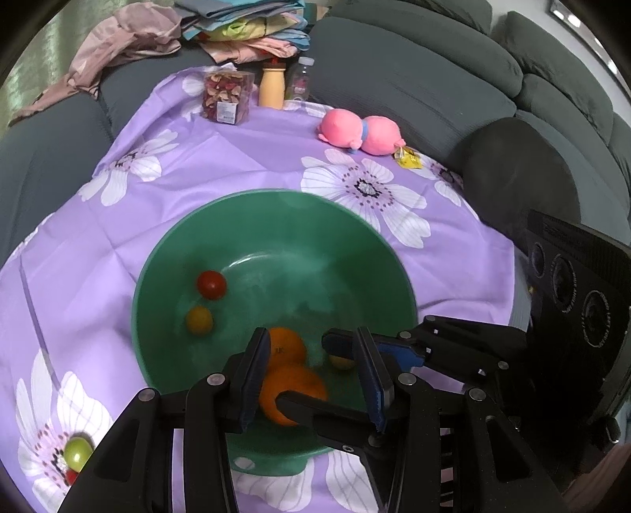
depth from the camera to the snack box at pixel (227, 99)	38 cm
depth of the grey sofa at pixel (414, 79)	44 cm
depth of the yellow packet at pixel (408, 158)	49 cm
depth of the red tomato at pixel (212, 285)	21 cm
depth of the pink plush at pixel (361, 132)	42 cm
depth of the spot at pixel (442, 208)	41 cm
